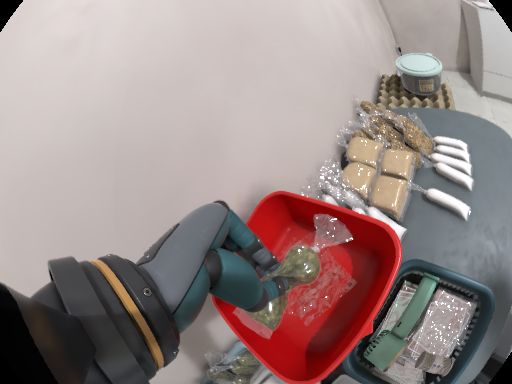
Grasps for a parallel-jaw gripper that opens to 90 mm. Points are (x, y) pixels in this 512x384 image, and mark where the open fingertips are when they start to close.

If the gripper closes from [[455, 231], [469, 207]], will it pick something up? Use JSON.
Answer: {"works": false, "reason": "slips"}

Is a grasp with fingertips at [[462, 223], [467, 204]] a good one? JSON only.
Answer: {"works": false, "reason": "slips"}

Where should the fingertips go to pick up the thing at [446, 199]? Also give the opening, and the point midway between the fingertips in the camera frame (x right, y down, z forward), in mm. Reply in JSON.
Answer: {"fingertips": [[439, 214], [453, 192]], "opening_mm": 70, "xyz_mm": [419, 25, 240]}

